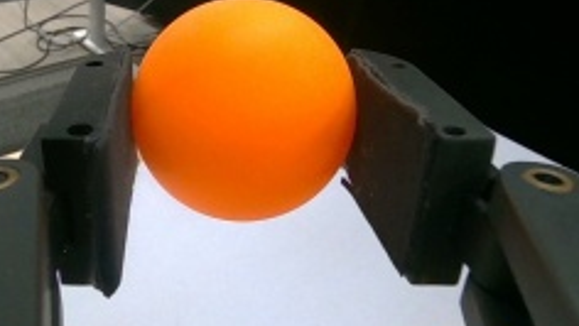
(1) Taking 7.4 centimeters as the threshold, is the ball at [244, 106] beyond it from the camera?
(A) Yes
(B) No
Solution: A
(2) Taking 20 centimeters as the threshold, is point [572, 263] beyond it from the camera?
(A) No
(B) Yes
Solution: A
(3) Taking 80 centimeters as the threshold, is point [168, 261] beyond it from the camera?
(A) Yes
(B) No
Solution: B
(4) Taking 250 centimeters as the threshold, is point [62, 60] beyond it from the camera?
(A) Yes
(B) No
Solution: B
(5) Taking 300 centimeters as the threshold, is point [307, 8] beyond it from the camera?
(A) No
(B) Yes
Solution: A
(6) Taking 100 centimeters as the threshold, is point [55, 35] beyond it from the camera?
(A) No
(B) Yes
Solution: B
